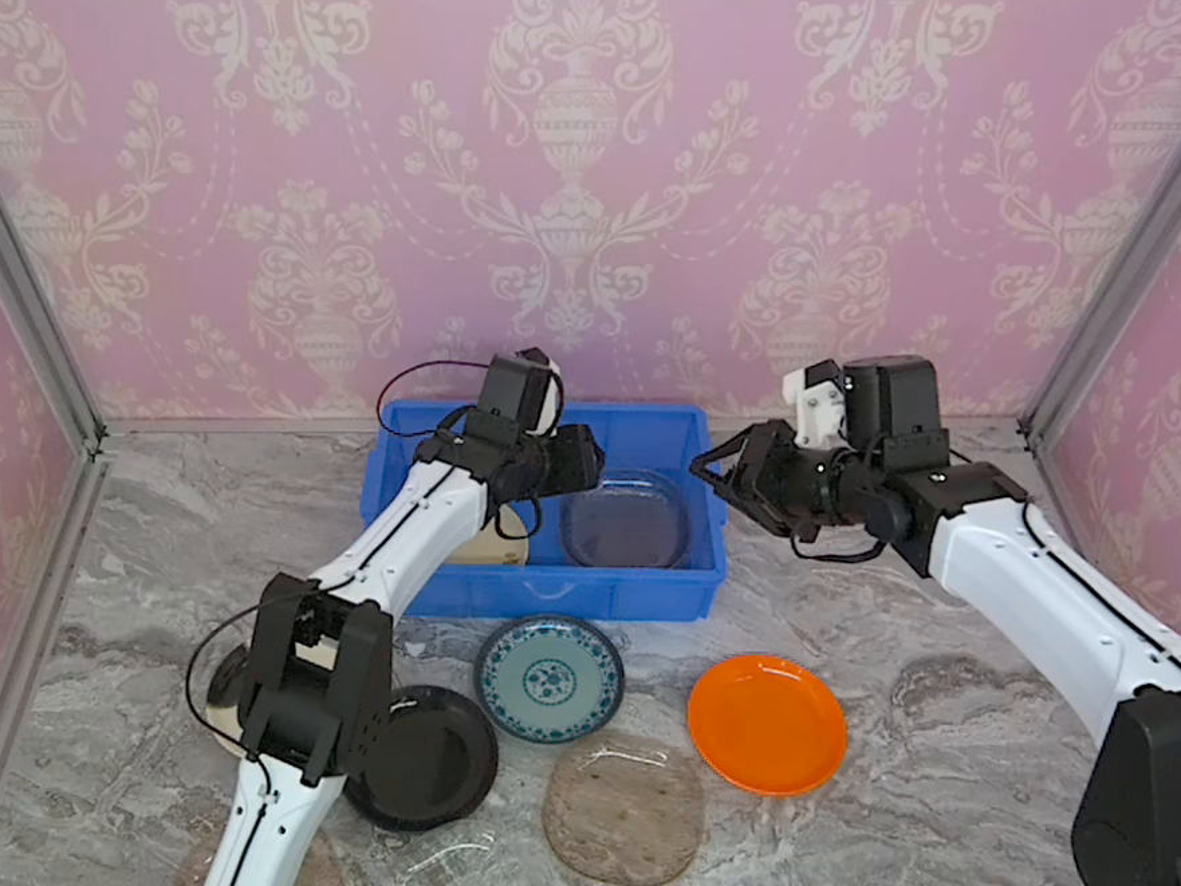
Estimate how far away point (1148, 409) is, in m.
1.08
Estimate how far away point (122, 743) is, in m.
0.97
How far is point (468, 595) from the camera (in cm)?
103.1
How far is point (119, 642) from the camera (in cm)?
104.7
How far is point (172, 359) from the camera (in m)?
1.20
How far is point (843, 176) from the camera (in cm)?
100.8
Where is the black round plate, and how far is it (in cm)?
(393, 770), 93.7 cm
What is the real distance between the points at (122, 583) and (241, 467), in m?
0.20
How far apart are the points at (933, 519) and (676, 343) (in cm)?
58.3
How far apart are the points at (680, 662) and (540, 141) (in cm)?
54.3
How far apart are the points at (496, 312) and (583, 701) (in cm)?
45.3
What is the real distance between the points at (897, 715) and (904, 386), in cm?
41.4
